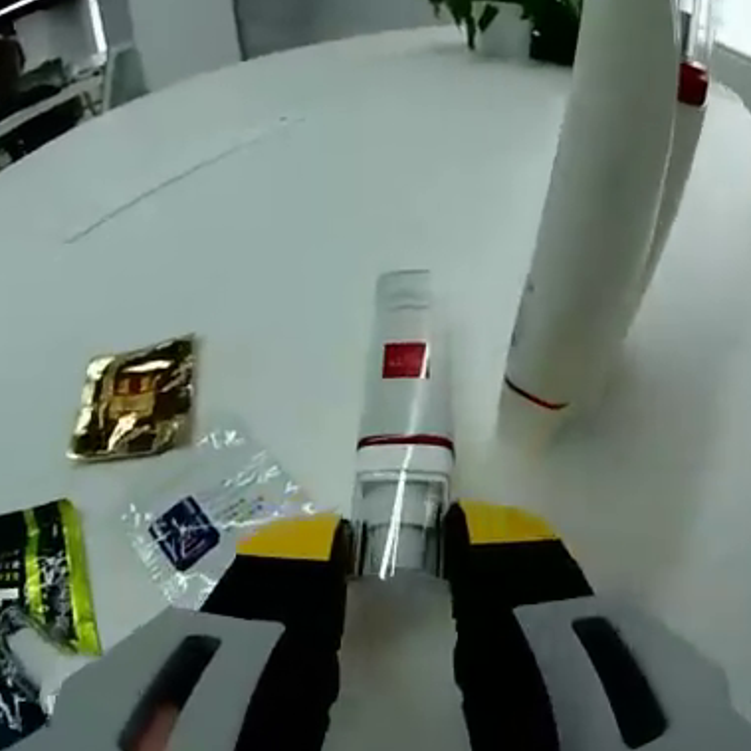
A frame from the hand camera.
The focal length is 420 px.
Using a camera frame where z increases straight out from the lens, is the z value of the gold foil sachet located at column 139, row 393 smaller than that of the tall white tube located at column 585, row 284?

no

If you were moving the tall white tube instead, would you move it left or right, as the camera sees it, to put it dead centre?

left

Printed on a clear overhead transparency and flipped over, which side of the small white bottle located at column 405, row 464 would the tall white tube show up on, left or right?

left

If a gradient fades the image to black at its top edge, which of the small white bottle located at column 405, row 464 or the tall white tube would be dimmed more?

the tall white tube

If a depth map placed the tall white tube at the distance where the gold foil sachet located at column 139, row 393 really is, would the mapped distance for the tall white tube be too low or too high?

too high

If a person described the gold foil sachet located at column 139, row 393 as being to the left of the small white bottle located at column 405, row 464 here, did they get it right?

yes

